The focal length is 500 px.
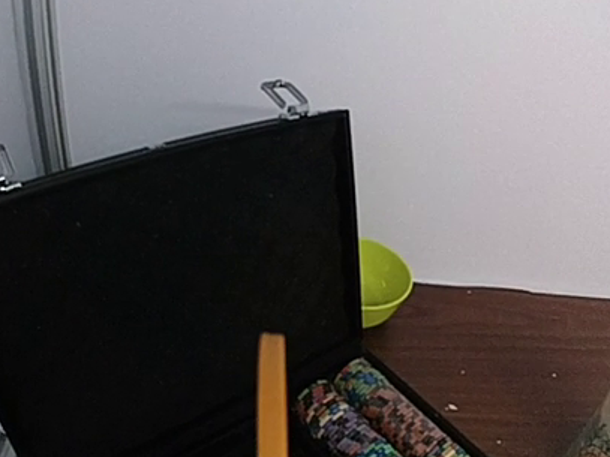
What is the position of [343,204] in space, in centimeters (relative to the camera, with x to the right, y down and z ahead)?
(3.1, -1.9, 40.2)

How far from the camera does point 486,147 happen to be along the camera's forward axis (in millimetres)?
502

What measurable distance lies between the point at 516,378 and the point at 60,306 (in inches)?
16.84

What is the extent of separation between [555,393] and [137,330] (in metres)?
0.41

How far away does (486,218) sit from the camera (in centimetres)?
54.7

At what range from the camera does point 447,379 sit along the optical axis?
46.0 centimetres

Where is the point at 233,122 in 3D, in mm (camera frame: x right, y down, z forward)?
(-70, -105, 485)

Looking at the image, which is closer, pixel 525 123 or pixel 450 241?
pixel 525 123

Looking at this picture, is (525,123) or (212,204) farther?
(525,123)

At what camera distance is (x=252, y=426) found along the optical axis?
0.37 metres

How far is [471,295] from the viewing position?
0.57 metres

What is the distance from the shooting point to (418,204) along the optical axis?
537mm

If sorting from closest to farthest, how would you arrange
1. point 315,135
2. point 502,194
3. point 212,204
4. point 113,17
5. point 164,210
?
point 164,210 < point 212,204 < point 315,135 < point 113,17 < point 502,194

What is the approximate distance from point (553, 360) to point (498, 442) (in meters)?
0.14

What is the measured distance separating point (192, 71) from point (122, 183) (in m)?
0.21

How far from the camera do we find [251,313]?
1.200ft

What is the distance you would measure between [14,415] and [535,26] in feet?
1.76

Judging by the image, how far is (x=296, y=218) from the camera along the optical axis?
1.231 feet

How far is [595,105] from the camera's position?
0.47m

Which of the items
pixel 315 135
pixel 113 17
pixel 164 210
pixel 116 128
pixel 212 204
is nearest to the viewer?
pixel 164 210

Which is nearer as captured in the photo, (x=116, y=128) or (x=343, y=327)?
(x=343, y=327)

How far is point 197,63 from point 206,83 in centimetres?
2.1

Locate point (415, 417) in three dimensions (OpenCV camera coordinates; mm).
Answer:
(88, 145, 368)
